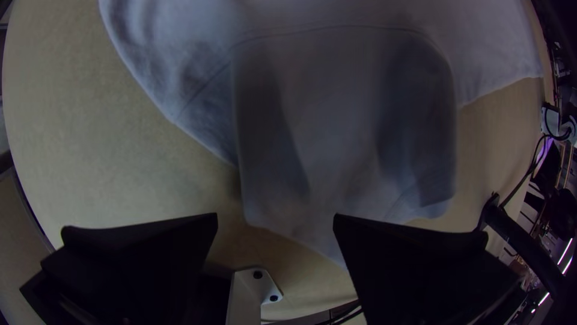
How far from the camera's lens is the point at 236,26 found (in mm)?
92

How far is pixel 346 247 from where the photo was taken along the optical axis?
0.296 feet

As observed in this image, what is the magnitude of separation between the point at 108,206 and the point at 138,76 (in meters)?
0.10

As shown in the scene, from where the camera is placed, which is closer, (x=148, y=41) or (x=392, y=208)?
(x=148, y=41)

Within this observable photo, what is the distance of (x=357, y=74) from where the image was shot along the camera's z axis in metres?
0.10

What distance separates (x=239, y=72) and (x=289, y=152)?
53mm

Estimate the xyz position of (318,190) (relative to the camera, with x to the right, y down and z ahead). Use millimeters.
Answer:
(27, 16, 128)

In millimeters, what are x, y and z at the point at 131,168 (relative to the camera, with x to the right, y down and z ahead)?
(-97, 2, 117)

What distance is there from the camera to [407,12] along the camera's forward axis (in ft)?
0.29

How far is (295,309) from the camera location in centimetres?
17.0

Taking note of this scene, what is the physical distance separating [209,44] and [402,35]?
118 mm

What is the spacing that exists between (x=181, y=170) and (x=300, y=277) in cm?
12.4

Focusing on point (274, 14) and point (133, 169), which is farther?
point (133, 169)

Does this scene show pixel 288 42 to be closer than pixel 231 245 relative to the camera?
Yes

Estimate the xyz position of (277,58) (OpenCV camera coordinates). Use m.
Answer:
(0.001, -0.056, 0.100)

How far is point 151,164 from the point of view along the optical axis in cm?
11.7

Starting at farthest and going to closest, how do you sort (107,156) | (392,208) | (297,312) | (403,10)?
1. (297,312)
2. (392,208)
3. (107,156)
4. (403,10)

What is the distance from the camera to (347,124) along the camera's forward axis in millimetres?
115

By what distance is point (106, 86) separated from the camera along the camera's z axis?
0.10 metres

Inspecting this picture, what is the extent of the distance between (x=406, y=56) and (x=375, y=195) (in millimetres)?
97

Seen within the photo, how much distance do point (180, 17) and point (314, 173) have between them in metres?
0.12

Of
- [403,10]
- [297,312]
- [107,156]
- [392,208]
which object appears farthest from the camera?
[297,312]

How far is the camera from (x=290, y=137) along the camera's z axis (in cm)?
11.5
